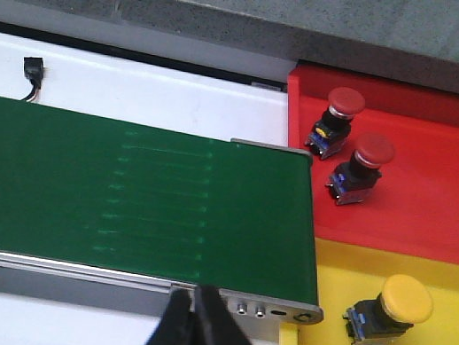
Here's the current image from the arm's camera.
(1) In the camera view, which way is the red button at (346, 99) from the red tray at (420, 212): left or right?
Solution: left
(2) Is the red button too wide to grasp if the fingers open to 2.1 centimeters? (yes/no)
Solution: yes
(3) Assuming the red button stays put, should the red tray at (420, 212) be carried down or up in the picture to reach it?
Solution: up
